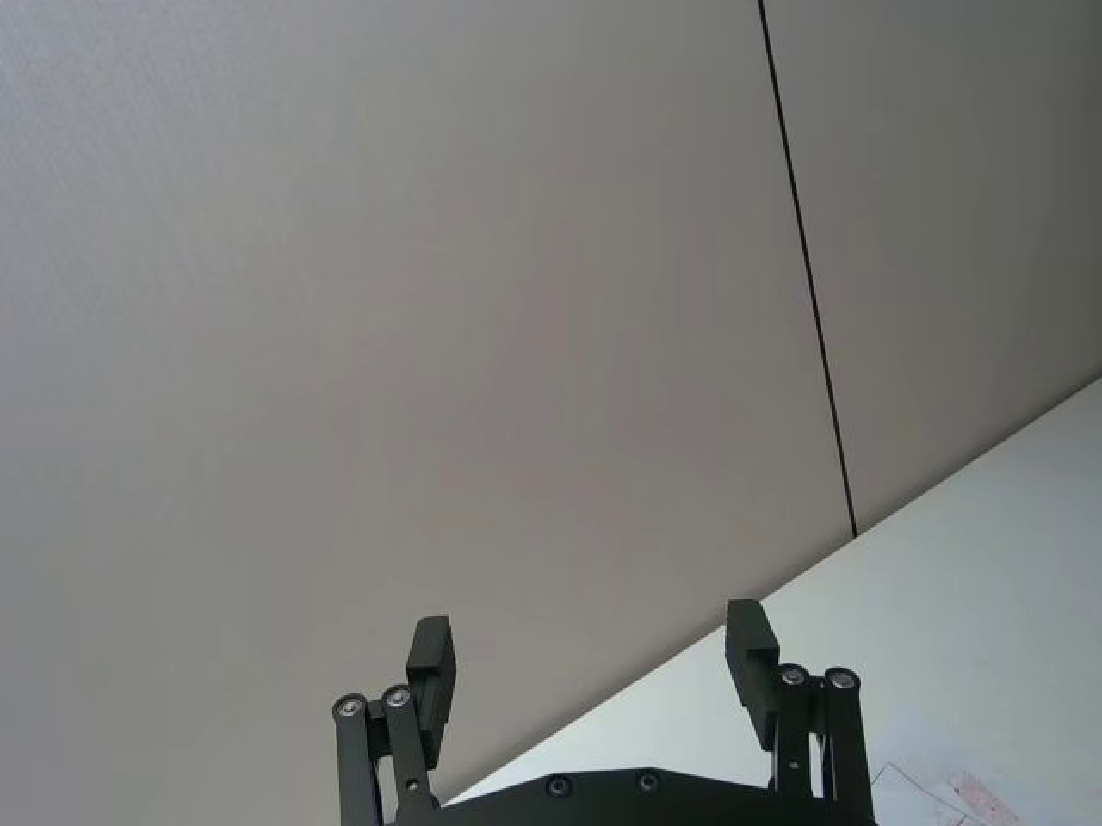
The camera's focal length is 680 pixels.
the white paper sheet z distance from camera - 30.3 cm
